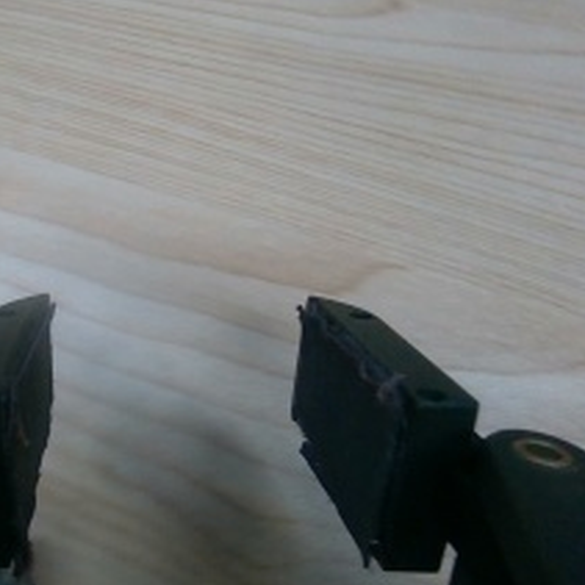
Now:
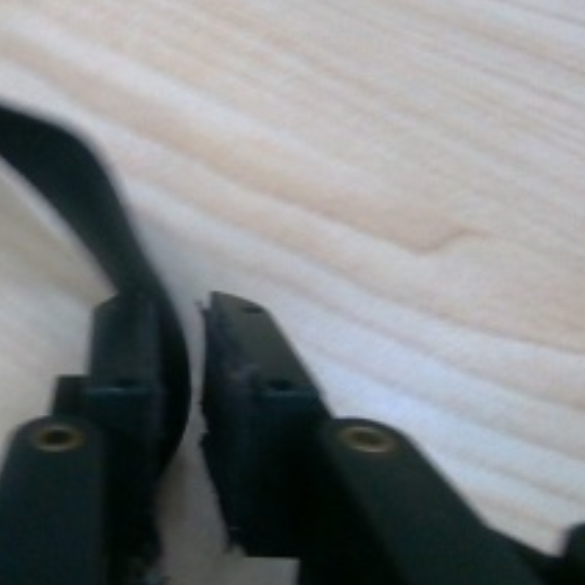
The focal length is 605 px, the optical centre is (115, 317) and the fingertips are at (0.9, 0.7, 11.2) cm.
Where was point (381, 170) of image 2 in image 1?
[286, 219]
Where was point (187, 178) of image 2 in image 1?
[92, 258]
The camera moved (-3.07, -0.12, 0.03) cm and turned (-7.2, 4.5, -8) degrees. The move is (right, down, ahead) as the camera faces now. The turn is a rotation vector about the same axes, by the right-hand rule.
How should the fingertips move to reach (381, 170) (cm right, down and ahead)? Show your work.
Match in image 1: (286, 219)
Lens distortion: small
Without the rotation = (286, 219) rotated by (7.2, -4.5, 8) degrees = (257, 164)
Parallax in x = 257 - 381 = -124 px
Pixels from centre = 257 - 115 = 142 px
Depth = (focal length * move right - pixels from centre * move ahead) / parallax = (605 * (-3.07) - 142 * 0.03) / (-124) = (-1857.35 - 4.26) / (-124) = -1861.61 / (-124) = 15.0 cm
Right of the camera = (x - centre x) * depth / focal length = (381 - 115) * 15.0 / 605 = 6.6 cm
Down from the camera = (y - centre y) * depth / focal length = (170 - 317) * 15.0 / 605 = -3.6 cm
Offset = (right, down, depth) - fingertips = (6.6, -3.6, 15.0) - (0.9, 0.7, 11.2) = (5.7, -4.3, 3.8) cm
Between the fingers? no
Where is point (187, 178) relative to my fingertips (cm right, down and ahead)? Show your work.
Match in image 1: (92, 258)
Lens distortion: small
Without the rotation = (92, 258) rotated by (7.2, -4.5, 8) degrees = (57, 173)
Parallax in x = 57 - 187 = -130 px
Pixels from centre = 57 - 115 = -58 px
Depth = (focal length * move right - pixels from centre * move ahead) / parallax = (605 * (-3.07) - (-58) * 0.03) / (-130) = (-1857.35 - (-1.74)) / (-130) = -1855.61 / (-130) = 14.3 cm
Right of the camera = (x - centre x) * depth / focal length = (187 - 115) * 14.3 / 605 = 1.7 cm
Down from the camera = (y - centre y) * depth / focal length = (178 - 317) * 14.3 / 605 = -3.3 cm
Offset = (right, down, depth) - fingertips = (1.7, -3.3, 14.3) - (0.9, 0.7, 11.2) = (0.8, -4.0, 3.1) cm
Between the fingers? no
